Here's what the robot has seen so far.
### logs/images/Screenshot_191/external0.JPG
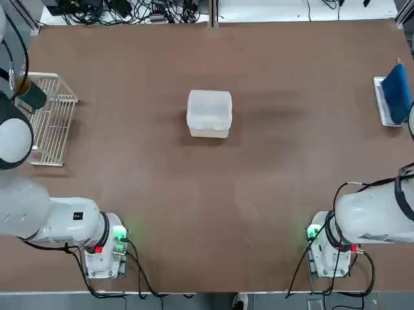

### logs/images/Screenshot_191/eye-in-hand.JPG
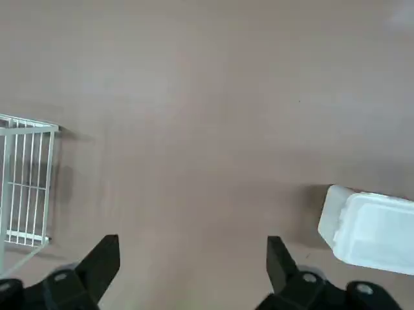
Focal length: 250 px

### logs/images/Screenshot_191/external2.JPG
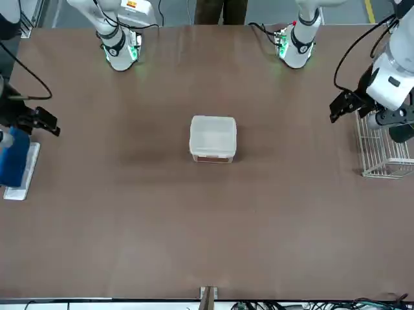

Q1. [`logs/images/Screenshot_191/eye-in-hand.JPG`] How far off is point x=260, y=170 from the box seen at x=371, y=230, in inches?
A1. 13 inches

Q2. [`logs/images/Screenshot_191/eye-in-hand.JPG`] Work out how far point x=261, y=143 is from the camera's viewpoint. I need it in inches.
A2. 24 inches

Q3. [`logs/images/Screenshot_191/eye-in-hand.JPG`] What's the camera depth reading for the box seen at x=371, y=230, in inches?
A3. 25 inches

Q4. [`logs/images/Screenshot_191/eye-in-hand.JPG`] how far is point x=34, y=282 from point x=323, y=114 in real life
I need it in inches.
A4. 34 inches

